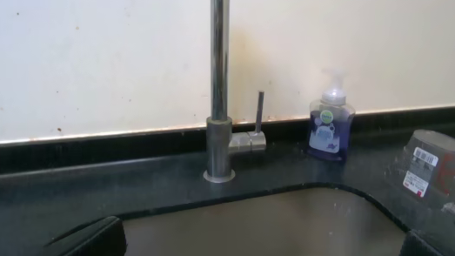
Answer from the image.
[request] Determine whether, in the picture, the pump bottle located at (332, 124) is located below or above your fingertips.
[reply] Above.
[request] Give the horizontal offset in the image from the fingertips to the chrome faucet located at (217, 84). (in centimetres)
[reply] 7.7 centimetres to the left.
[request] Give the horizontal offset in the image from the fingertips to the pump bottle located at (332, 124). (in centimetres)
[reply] 8.9 centimetres to the right.
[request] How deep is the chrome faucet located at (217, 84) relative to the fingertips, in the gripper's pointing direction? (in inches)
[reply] Roughly 10.7 inches.
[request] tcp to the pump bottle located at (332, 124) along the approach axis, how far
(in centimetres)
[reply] Roughly 33.4 centimetres.
